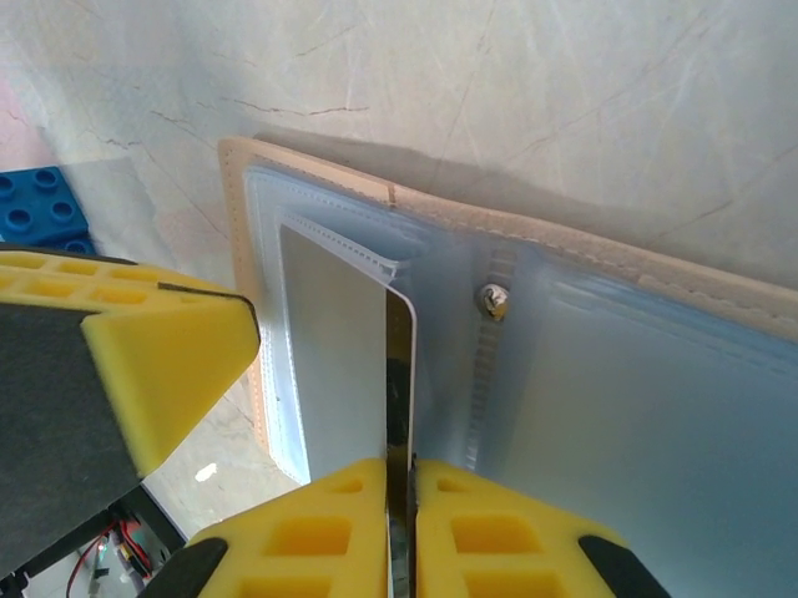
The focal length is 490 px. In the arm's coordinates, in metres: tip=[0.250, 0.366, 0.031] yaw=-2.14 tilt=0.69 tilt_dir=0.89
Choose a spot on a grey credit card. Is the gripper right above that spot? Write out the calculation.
Grey credit card: at (398, 361)
Going straight down, the gripper lands at: (443, 447)
Error right in the picture ≈ -0.001 m
Error up in the picture ≈ 0.026 m
Picture right, in the arm's axes = (cos(yaw), sin(yaw)) = (cos(-2.14), sin(-2.14)) = (-0.539, -0.842)
Picture up, in the arm's axes = (-sin(yaw), cos(yaw)) = (0.842, -0.539)
Move = error right × picture right + error up × picture up = -0.001 × (-0.539, -0.842) + 0.026 × (0.842, -0.539) = (0.022, -0.013) m
Target = tip + move = (0.250, 0.366) + (0.022, -0.013) = (0.272, 0.353) m
Length of the move = √(0.022² + (-0.013)²) = 0.026 m
Lined up (within 0.02 m)? 0.026 ≥ 0.02, so no
